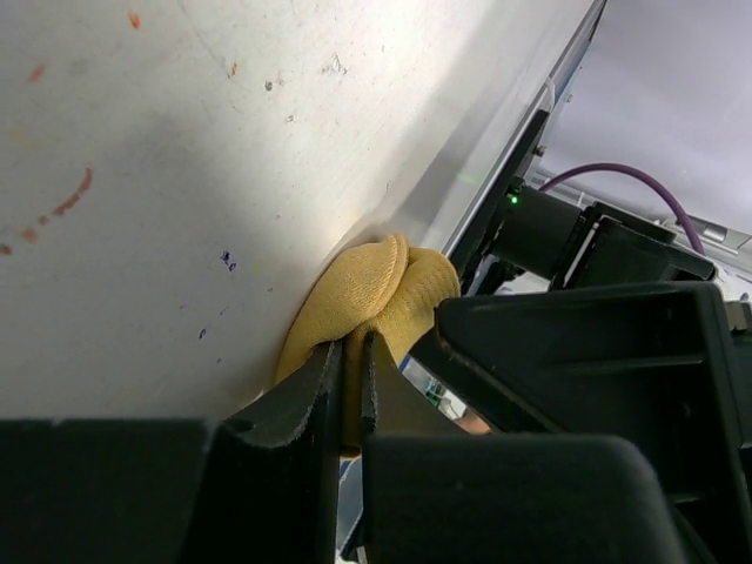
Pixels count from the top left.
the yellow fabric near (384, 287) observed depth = 142 millimeters
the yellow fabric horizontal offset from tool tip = 9 millimeters to the right
